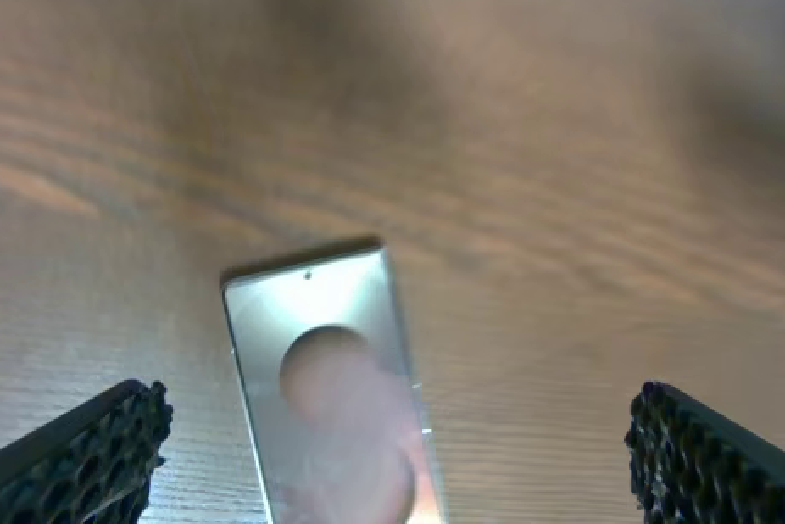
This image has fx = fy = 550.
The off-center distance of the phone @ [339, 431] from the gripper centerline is 2.7 cm left.
